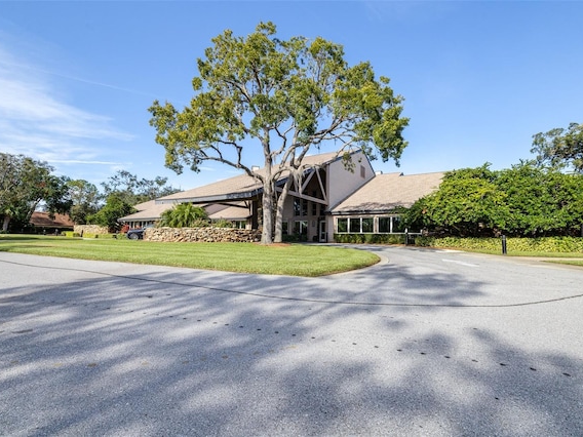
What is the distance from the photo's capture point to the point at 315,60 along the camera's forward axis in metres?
18.3

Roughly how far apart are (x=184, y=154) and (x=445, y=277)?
15145 mm

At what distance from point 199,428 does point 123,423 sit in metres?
0.50

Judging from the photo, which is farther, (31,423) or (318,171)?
(318,171)

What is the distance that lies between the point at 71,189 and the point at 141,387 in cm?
6556

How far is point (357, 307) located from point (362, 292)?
117cm

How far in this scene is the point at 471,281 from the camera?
7.80 metres

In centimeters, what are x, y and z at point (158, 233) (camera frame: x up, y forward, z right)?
(-105, 2362, -938)

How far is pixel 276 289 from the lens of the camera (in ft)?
21.3

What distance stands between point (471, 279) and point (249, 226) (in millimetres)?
27337

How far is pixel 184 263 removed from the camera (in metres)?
9.93

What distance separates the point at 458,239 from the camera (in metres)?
21.3

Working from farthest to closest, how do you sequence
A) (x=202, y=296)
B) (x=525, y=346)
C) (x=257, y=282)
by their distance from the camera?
(x=257, y=282), (x=202, y=296), (x=525, y=346)

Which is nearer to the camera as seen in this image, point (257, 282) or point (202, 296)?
point (202, 296)

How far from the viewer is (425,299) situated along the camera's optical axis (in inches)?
231

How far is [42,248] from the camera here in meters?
15.2

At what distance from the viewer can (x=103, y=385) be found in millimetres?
2657

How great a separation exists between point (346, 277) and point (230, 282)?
9.51ft

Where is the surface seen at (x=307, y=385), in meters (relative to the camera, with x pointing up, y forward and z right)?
(-1.34, 2.67, 0.13)

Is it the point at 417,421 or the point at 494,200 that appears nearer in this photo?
the point at 417,421

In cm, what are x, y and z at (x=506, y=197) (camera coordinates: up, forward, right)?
(127, 1965, 1296)

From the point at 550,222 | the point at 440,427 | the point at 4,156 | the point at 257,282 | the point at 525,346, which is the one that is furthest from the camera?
the point at 4,156

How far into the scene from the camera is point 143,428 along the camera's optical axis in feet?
6.89
